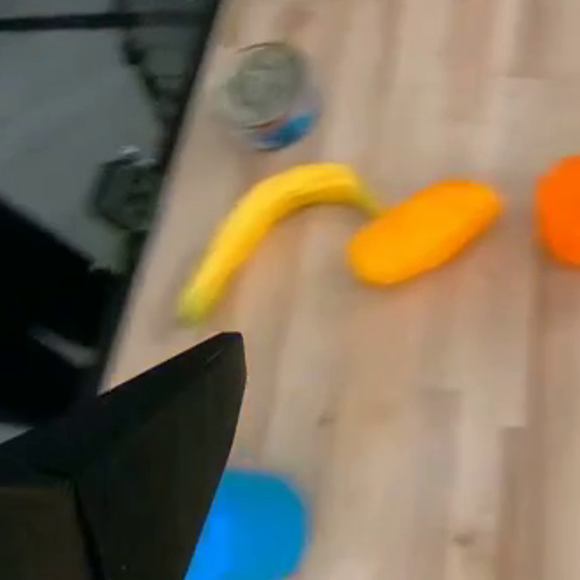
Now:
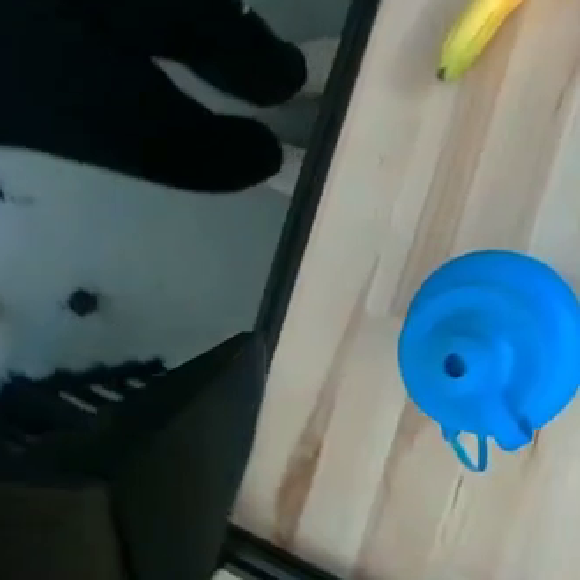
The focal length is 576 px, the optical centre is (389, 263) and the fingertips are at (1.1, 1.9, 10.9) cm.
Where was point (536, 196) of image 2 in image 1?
[267, 411]
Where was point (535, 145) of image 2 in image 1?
[262, 368]
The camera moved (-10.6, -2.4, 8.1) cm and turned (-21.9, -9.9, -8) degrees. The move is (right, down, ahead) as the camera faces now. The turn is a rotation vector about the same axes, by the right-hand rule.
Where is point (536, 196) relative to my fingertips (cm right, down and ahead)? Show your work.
In image 1: (267, 411)
Lens distortion: small
With the camera's turn undone = (267, 411) rotated by (21.9, 9.9, 8) degrees = (367, 176)
Shift in x = 367 - 536 = -169 px
Pixels from centre = 367 - 389 = -22 px
Depth = (focal length * move right - pixels from centre * move ahead) / shift = (576 * (-10.6) - (-22) * 8.1) / (-169) = (-6105.6 - (-178.2)) / (-169) = -5927.4 / (-169) = 35.1 cm
Right of the camera = (x - centre x) * depth / focal length = (536 - 389) * 35.1 / 576 = 9.0 cm
Down from the camera = (y - centre y) * depth / focal length = (196 - 263) * 35.1 / 576 = -4.1 cm
From the fingertips = (right, down, depth) - fingertips = (9.0, -4.1, 35.1) - (1.1, 1.9, 10.9) = (7.9, -6.0, 24.2) cm
Between the fingers? no
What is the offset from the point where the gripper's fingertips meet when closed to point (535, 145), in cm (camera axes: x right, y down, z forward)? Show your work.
In image 1: (262, 368)
Lens distortion: small
With the camera's turn undone = (262, 368) rotated by (21.9, 9.9, 8) degrees = (366, 134)
Shift in x = 366 - 535 = -169 px
Pixels from centre = 366 - 389 = -23 px
Depth = (focal length * move right - pixels from centre * move ahead) / shift = (576 * (-10.6) - (-23) * 8.1) / (-169) = (-6105.6 - (-186.3)) / (-169) = -5919.3 / (-169) = 35.0 cm
Right of the camera = (x - centre x) * depth / focal length = (535 - 389) * 35.0 / 576 = 8.9 cm
Down from the camera = (y - centre y) * depth / focal length = (145 - 263) * 35.0 / 576 = -7.2 cm
From the fingertips = (right, down, depth) - fingertips = (8.9, -7.2, 35.0) - (1.1, 1.9, 10.9) = (7.8, -9.1, 24.1) cm
Between the fingers? no
